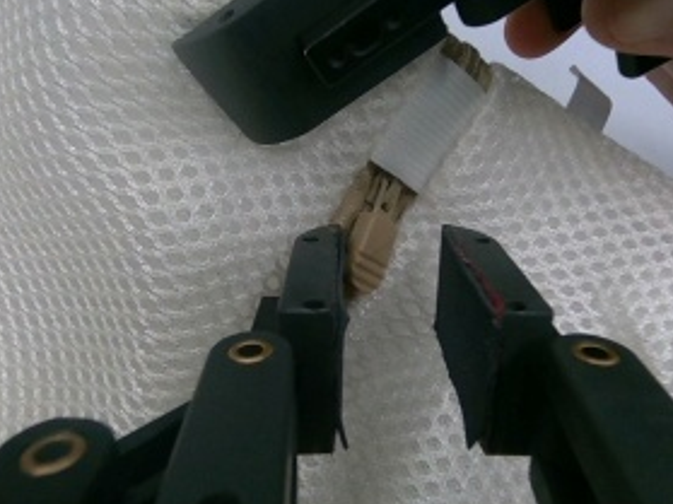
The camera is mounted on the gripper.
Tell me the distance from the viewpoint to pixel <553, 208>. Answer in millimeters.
The depth is 109 millimeters.
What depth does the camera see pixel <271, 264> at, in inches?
About 4.2 inches from the camera.
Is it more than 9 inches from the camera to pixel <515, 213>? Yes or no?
No.
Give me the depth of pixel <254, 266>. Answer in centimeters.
10.7 centimeters.
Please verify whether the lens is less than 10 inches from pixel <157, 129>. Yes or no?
Yes.
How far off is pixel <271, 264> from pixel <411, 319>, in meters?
Around 0.031 meters.
